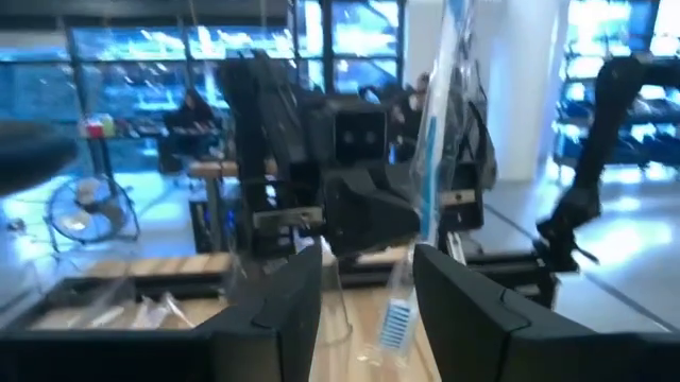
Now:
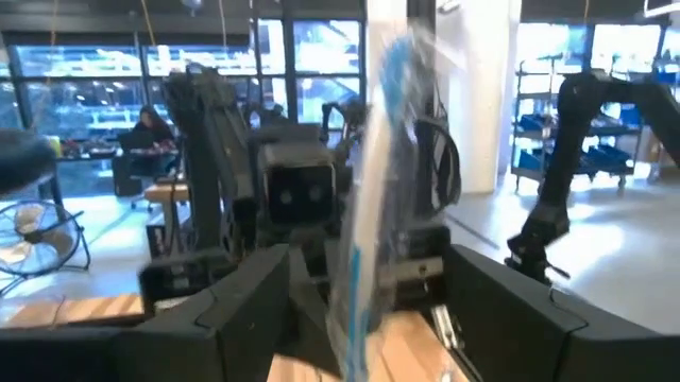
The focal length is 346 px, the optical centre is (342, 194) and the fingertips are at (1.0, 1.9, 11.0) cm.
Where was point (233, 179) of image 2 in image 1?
[285, 148]
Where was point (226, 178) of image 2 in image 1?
[280, 148]
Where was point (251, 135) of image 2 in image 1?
[301, 106]
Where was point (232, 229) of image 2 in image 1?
[286, 189]
